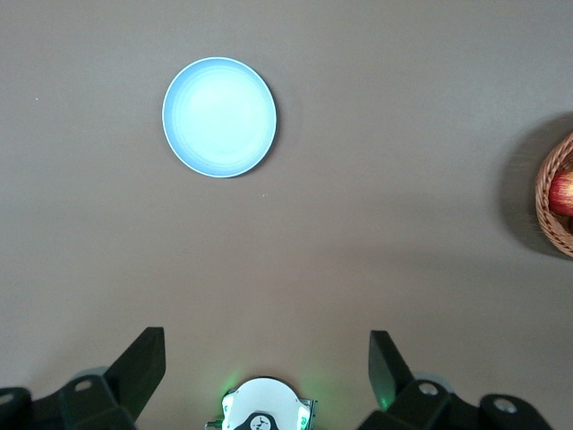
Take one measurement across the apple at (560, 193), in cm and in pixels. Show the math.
Actual size ≈ 6.9 cm
Edges: (560, 171), (560, 214)
Size in the image = 214 - 171 = 43 px
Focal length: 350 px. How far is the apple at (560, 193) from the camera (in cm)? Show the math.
Distance = focal length · actual size / size in the image = 350 · 6.9 / 43 = 56.2 cm
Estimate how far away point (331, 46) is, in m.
0.573
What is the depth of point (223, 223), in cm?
66.3
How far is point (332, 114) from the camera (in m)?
0.599
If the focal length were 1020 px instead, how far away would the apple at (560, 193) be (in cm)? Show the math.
Distance = focal length · actual size / size in the image = 1020 · 6.9 / 43 = 163.7 cm
